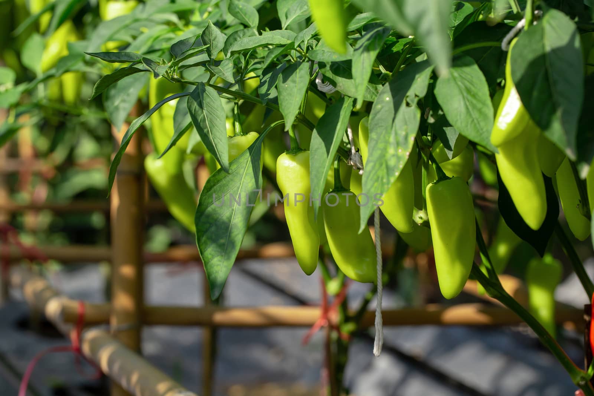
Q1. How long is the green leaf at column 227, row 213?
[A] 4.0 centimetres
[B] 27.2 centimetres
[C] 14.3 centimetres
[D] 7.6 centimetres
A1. C

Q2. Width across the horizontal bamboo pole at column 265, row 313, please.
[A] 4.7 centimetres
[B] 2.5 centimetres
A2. B

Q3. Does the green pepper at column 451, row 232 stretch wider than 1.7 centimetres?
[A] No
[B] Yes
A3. B

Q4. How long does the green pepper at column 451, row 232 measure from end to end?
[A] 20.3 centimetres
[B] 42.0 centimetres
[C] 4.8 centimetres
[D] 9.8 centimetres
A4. D

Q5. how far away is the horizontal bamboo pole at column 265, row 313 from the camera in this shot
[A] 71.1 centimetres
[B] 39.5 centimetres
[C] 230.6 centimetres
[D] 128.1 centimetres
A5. D

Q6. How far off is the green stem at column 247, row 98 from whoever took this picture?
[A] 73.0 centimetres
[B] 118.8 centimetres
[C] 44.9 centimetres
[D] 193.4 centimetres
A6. A

